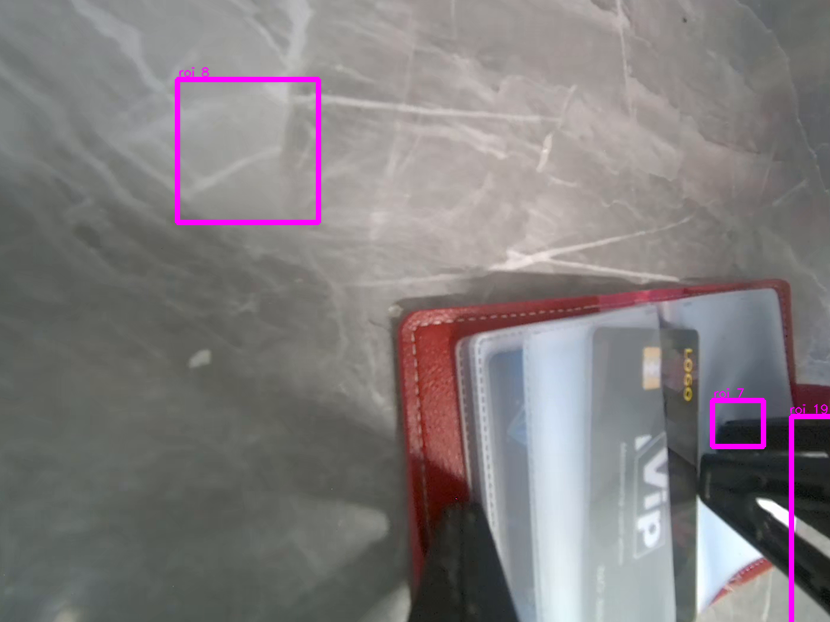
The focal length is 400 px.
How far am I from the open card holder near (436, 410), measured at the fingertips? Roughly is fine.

3 cm.

